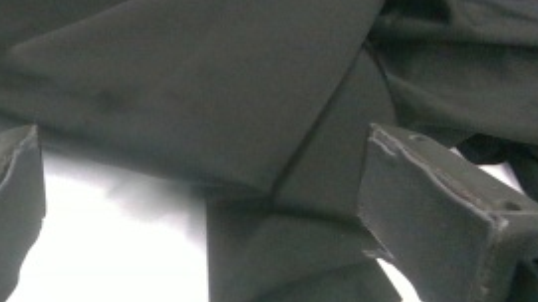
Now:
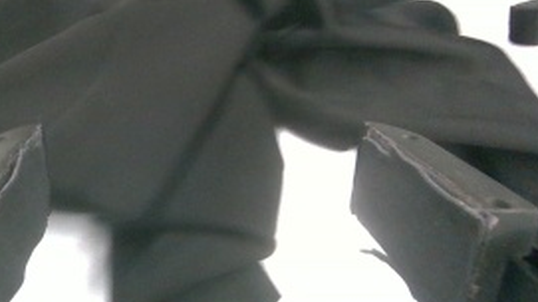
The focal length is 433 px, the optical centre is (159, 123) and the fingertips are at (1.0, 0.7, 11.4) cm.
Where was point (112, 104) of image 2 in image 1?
[222, 69]
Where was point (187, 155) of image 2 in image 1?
[306, 134]
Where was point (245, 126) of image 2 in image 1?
[363, 108]
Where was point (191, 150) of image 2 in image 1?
[310, 128]
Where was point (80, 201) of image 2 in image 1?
[181, 172]
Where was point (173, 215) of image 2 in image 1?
[285, 198]
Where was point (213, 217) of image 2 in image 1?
[329, 205]
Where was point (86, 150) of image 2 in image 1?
[192, 116]
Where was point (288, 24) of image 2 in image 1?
[392, 9]
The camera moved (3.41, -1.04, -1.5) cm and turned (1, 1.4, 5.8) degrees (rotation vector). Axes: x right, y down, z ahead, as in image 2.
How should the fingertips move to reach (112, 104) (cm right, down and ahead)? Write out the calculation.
Same point in image 1: (222, 69)
Lens distortion: small
With the camera's turn undone = (222, 69) rotated by (-1, -1.4, -5.8) degrees = (206, 71)
Parallax in x = 206 - 112 = 94 px
Pixels from centre = 206 - 159 = 47 px
Depth = (focal length * move right - pixels from centre * move ahead) / parallax = (433 * 3.41 - 47 * (-1.5)) / 94 = (1476.53 - (-70.5)) / 94 = 1547.03 / 94 = 16.5 cm
Right of the camera = (x - centre x) * depth / focal length = (112 - 159) * 16.5 / 433 = -1.8 cm
Down from the camera = (y - centre y) * depth / focal length = (104 - 123) * 16.5 / 433 = -0.7 cm
Offset = (right, down, depth) - fingertips = (-1.8, -0.7, 16.5) - (1.0, 0.7, 11.4) = (-2.8, -1.4, 5.1) cm
Between the fingers? no
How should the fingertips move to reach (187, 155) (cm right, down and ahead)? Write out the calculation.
Same point in image 1: (306, 134)
Lens distortion: small
With the camera's turn undone = (306, 134) rotated by (-1, -1.4, -5.8) degrees = (295, 127)
Parallax in x = 295 - 187 = 108 px
Pixels from centre = 295 - 159 = 136 px
Depth = (focal length * move right - pixels from centre * move ahead) / parallax = (433 * 3.41 - 136 * (-1.5)) / 108 = (1476.53 - (-204)) / 108 = 1680.53 / 108 = 15.6 cm
Right of the camera = (x - centre x) * depth / focal length = (187 - 159) * 15.6 / 433 = 1.0 cm
Down from the camera = (y - centre y) * depth / focal length = (155 - 123) * 15.6 / 433 = 1.2 cm
Offset = (right, down, depth) - fingertips = (1.0, 1.2, 15.6) - (1.0, 0.7, 11.4) = (0.0, 0.5, 4.2) cm
Between the fingers? no
